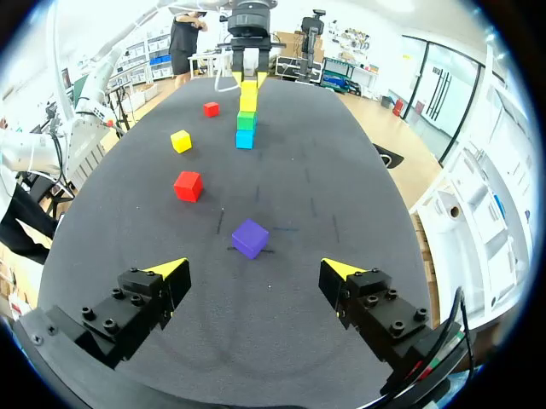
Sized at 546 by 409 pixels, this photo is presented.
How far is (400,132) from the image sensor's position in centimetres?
234.0

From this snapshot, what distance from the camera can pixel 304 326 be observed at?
0.15 metres

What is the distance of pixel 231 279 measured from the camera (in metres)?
0.19

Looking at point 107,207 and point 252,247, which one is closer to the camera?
point 252,247

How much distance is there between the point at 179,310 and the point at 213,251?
84mm

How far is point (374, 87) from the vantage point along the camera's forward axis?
3113 millimetres

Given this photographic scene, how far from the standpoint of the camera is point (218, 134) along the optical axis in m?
0.37

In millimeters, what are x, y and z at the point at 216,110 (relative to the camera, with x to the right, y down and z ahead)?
(-120, -230, 416)

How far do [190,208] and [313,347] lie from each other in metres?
0.24

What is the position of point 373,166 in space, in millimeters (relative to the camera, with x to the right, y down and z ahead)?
(238, -70, 332)

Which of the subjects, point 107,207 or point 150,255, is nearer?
point 150,255

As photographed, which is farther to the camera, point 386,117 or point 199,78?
point 386,117

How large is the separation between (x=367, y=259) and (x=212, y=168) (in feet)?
0.91

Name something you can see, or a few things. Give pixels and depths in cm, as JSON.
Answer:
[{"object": "purple cube", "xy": [249, 238], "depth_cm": 18.8}]

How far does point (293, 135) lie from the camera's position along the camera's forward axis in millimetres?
379

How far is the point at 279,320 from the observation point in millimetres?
159

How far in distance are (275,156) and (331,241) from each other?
0.597 ft

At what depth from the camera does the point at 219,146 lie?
0.34 meters
